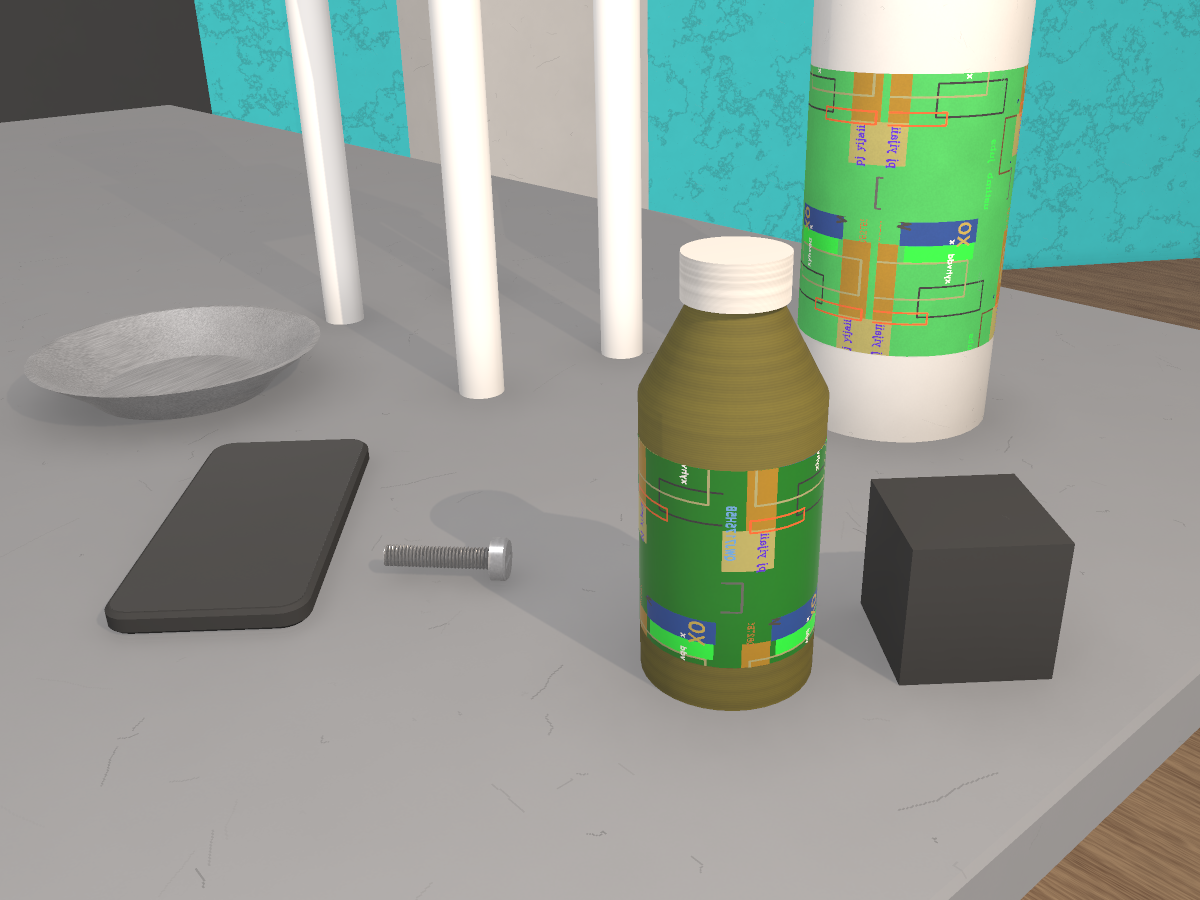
Query: Guess how far the cube at x=964, y=579 is from the lens. Spell it out.
Result: thirteen inches
Query: Okay, the spot at pixel x=695, y=244 versus the bolt at x=455, y=557: which one's closer to the camera?
Result: the spot at pixel x=695, y=244
Query: please estimate depth for the phone at x=244, y=540
Spell it out.
Result: sixteen inches
Query: For the log: distance between the cube at x=964, y=579 and the spot at pixel x=627, y=267? Spell it out.
Result: twelve inches
Query: Say whether the spot at pixel x=700, y=447 is located less than 6 inches from the camera that shot this. Return a boolean.
Result: false
